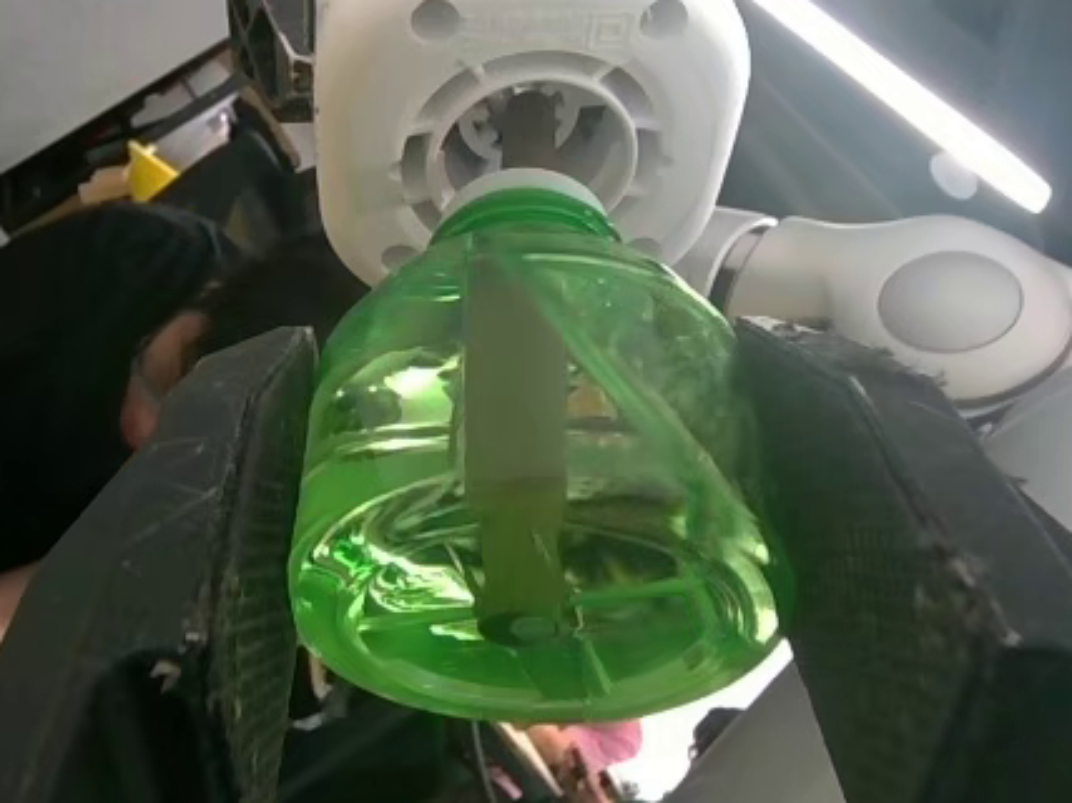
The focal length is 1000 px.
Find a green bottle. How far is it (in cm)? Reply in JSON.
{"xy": [528, 545], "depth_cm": 8.6}
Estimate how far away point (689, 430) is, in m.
0.086
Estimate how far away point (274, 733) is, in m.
0.078
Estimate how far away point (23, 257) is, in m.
0.913
